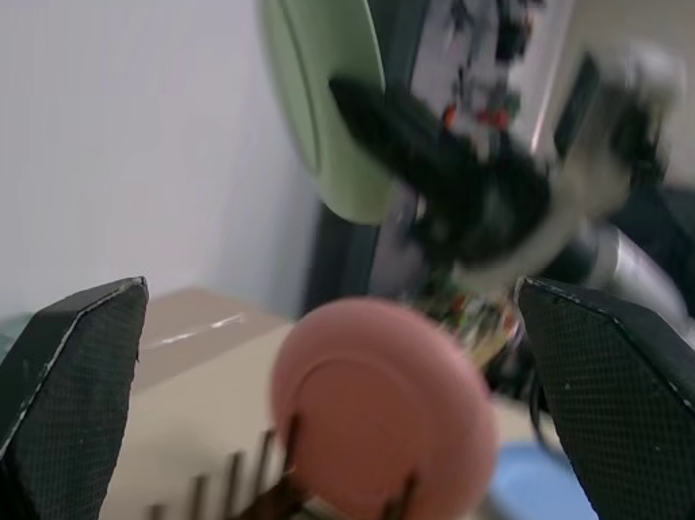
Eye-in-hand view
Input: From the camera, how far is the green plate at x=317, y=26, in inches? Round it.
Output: 11 inches
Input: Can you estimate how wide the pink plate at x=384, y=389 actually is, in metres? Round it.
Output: 0.18 metres
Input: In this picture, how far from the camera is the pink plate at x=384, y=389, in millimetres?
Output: 383 millimetres
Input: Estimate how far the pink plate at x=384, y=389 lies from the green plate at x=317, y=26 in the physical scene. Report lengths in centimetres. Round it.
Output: 25 centimetres
